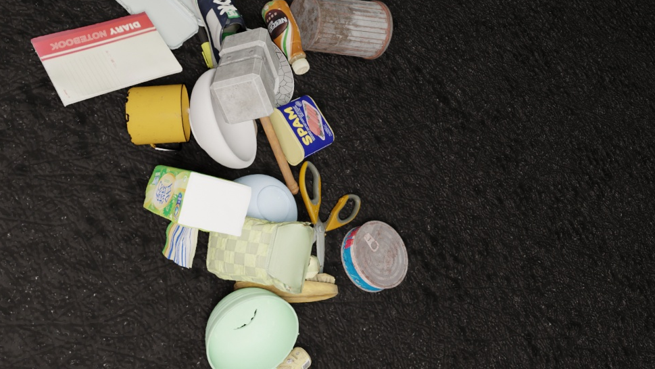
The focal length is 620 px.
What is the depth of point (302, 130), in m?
1.17
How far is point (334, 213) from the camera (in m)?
1.18
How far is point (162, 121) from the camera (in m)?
0.99
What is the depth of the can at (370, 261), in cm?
120.1
